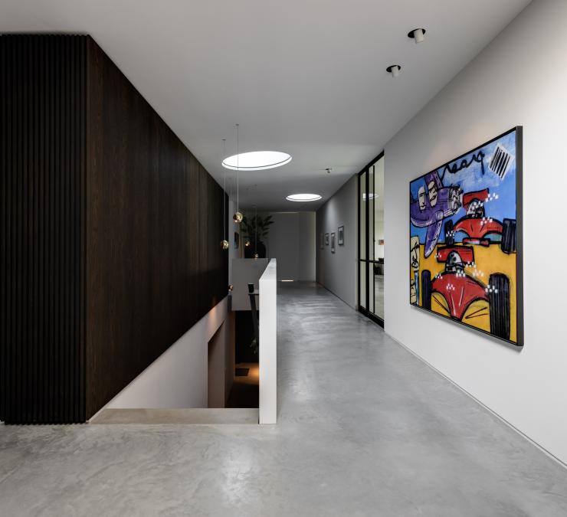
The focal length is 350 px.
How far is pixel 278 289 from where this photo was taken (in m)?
10.8

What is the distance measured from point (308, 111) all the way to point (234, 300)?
6351mm

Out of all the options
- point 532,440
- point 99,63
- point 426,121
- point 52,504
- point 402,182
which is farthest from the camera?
point 402,182

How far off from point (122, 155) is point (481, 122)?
295 centimetres

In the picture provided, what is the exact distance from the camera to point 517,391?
7.61ft

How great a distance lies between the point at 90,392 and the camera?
252 centimetres

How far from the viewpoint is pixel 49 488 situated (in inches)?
70.2

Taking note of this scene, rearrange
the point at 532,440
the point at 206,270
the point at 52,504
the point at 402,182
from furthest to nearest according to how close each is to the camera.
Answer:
the point at 206,270 > the point at 402,182 > the point at 532,440 > the point at 52,504

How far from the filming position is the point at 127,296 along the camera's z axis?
3.16 m

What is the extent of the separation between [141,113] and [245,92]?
106 cm

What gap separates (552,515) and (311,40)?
3093 mm

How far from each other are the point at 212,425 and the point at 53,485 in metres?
0.92

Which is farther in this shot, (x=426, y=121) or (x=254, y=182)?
(x=254, y=182)

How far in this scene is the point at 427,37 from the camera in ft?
8.26

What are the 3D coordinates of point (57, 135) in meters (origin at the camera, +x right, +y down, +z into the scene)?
(-1.59, -0.86, 2.46)

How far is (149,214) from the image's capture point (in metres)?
3.70

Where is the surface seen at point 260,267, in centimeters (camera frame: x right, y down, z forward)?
(-60, 24, 903)

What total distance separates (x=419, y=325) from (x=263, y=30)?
10.5ft

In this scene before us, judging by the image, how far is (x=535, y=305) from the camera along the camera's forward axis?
7.09ft

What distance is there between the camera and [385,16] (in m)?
2.30

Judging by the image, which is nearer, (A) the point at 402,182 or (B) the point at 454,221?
(B) the point at 454,221

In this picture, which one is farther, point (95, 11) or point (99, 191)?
point (99, 191)

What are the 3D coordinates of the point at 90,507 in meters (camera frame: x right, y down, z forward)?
(-0.91, 1.17, 1.65)
